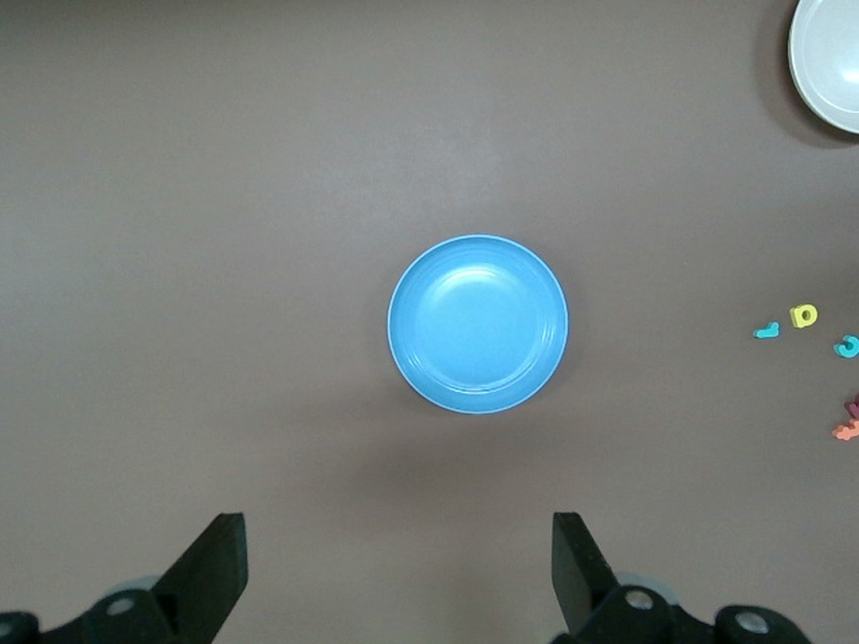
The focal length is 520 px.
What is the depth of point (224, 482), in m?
0.614
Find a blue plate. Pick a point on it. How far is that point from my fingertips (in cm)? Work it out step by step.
Where the fingertips would meet: at (401, 524), depth ~ 16.4 cm
Blue plate: at (478, 324), depth ~ 58.7 cm
Ahead = object depth - fingertip depth = 58.7 - 16.4 = 42.3 cm
Right of the fingertips ~ 6.1 cm
Down from the fingertips ~ -6.7 cm
Straight-line distance = sqrt(ahead**2 + right**2 + down**2) = sqrt(42.3**2 + 6.1**2 + (-6.7)**2) = 43.3 cm
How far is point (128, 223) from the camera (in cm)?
57.6
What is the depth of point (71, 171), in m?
0.569
